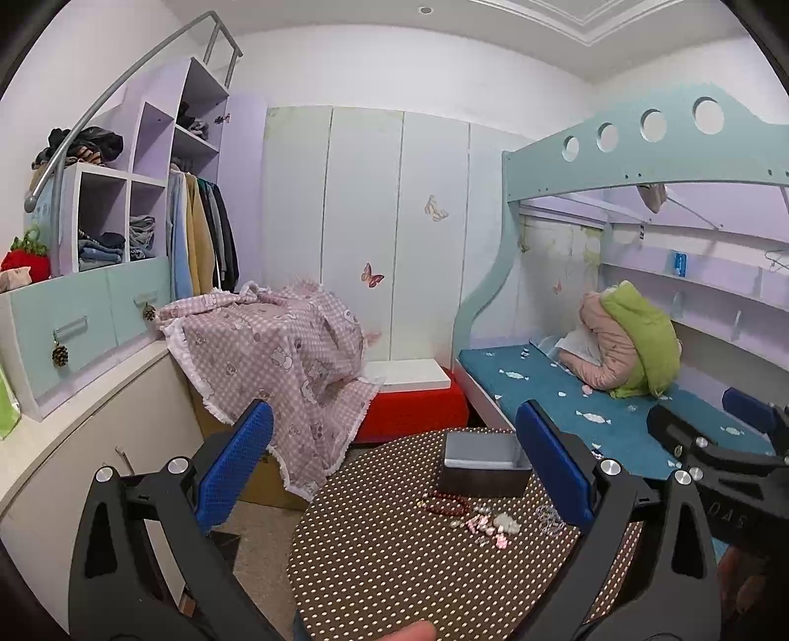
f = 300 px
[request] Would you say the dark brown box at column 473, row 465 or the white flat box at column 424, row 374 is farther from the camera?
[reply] the white flat box
